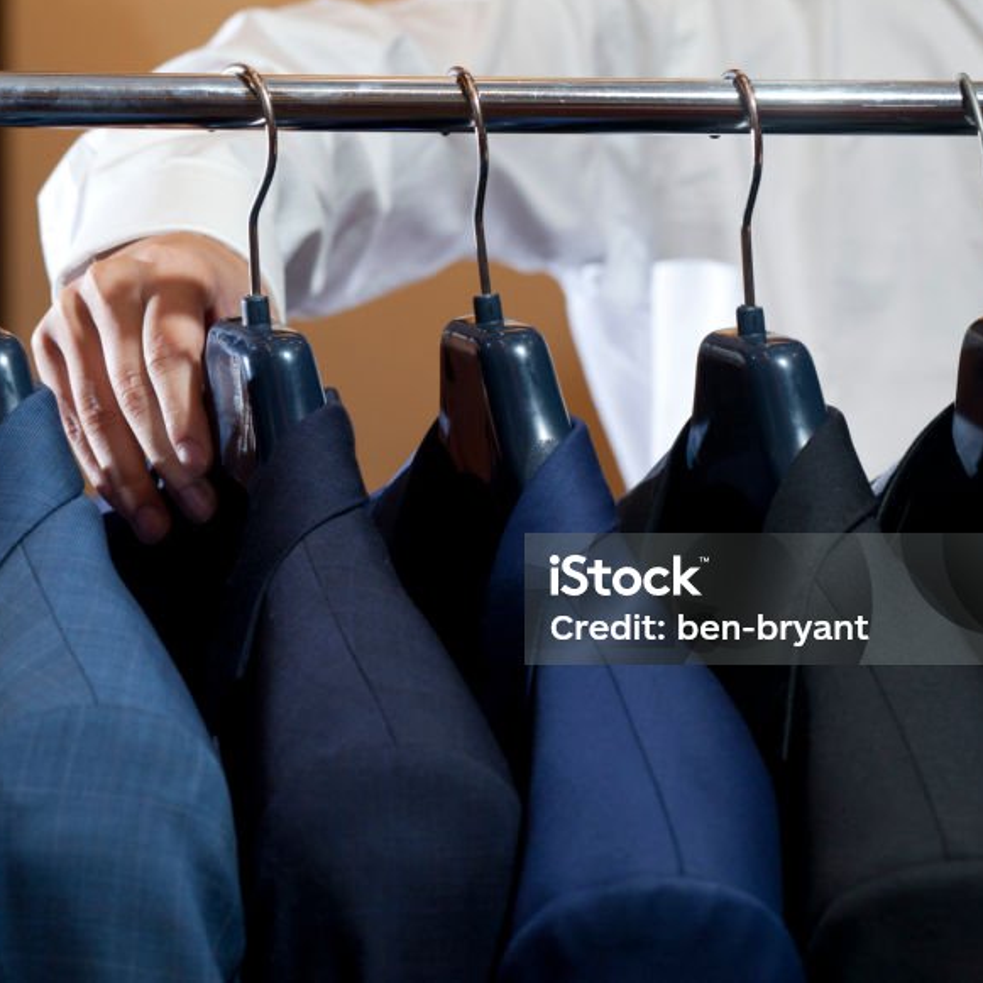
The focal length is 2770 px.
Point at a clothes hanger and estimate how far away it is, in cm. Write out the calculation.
Position in the image: (746, 396)
Endpoints: (736, 528), (750, 80)
Span in pixels = √((750 − 736)² + (528 − 80)²) = 448 px
True span ≈ 20.3 cm
Distance from the camera = focal length × true span ÷ span in pixels = 2770 × 20.3 ÷ 448 = 125.5 cm
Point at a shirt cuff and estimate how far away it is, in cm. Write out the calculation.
Position in the image: (153, 212)
Endpoints: (38, 205), (274, 220)
Span in pixels = √((274 − 38)² + (220 − 205)²) = 236 px
True span ≈ 12.8 cm
Distance from the camera = focal length × true span ÷ span in pixels = 2770 × 12.8 ÷ 236 = 150.2 cm
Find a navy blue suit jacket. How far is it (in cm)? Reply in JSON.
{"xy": [44, 718], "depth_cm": 106.8}
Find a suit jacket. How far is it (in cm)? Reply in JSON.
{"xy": [902, 779], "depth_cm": 108.1}
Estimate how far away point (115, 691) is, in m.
1.082
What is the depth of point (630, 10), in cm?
215.4
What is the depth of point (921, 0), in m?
2.120
